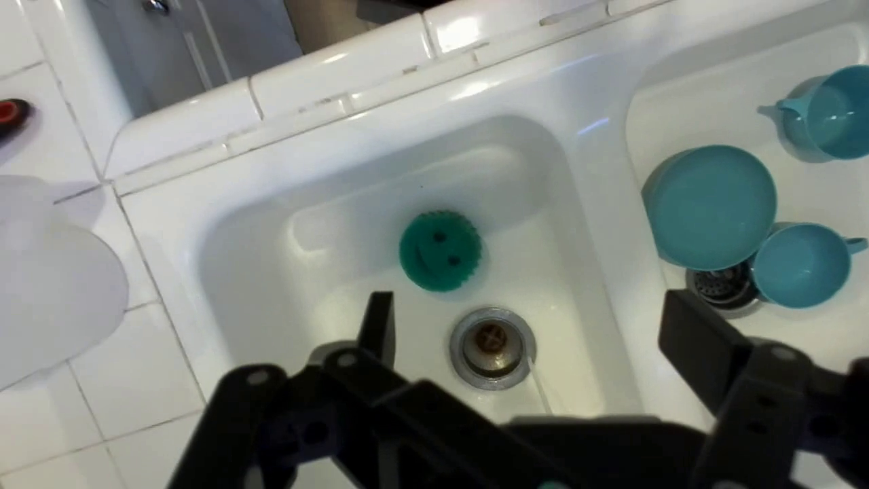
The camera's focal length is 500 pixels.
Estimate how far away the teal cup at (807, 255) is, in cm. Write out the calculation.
Real size: about 10.2 cm
Opposite edges: (777, 303), (826, 227)
Size in the image = sqrt((826 - 777)^2 + (303 - 227)^2) = 90 px
Distance from the camera = focal length * real size / size in the image = 500 * 10.2 / 90 = 56.7 cm
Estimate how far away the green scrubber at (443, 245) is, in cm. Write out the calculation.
Real size: about 9.9 cm
Opposite edges: (410, 279), (468, 221)
Size in the image = sqrt((468 - 410)^2 + (279 - 221)^2) = 82 px
Distance from the camera = focal length * real size / size in the image = 500 * 9.9 / 82 = 60.4 cm
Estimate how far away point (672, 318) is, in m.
0.154
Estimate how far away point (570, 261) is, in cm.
57.7
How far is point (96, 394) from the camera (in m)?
0.463
